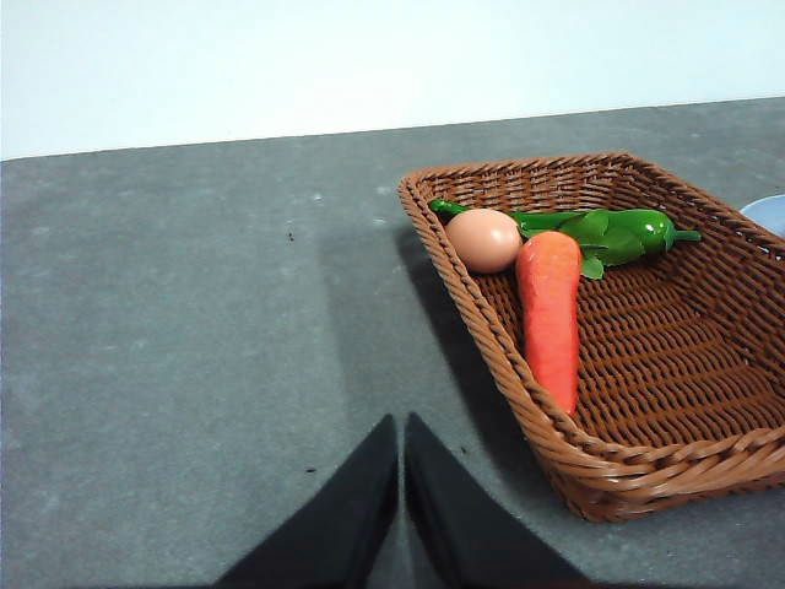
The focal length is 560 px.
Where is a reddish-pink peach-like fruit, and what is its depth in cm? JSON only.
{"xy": [485, 239], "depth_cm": 36.6}
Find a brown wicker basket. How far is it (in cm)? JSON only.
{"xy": [687, 406], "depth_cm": 28.1}
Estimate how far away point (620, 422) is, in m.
0.27
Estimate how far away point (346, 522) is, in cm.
7.9
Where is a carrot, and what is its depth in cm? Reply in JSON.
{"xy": [552, 313], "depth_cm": 29.9}
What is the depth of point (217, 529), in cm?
23.9
